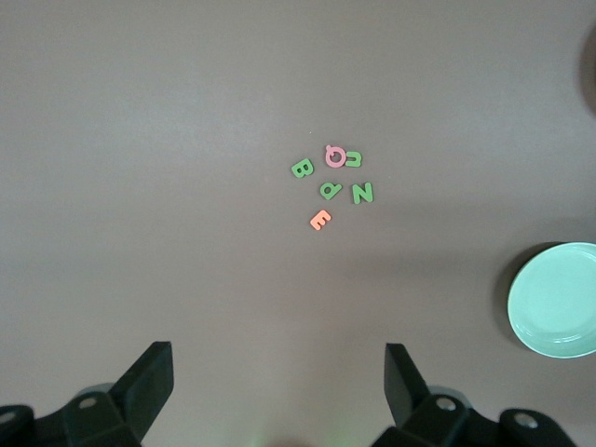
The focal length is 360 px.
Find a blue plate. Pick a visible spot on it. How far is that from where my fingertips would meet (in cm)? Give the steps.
Where the fingertips would meet: pixel (278, 363), depth: about 16.4 cm
Blue plate: pixel (551, 307), depth: about 60.5 cm
Forward = object depth - fingertip depth = 60.5 - 16.4 = 44.1 cm
Right of the fingertips: about 43.5 cm
Down from the fingertips: about 7.4 cm
Straight-line distance = sqrt(forward^2 + right^2 + down^2) = sqrt(44.1^2 + 43.5^2 + 7.4^2) = 62.4 cm
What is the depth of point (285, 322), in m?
0.638
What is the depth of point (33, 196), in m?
0.617
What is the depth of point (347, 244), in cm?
60.8
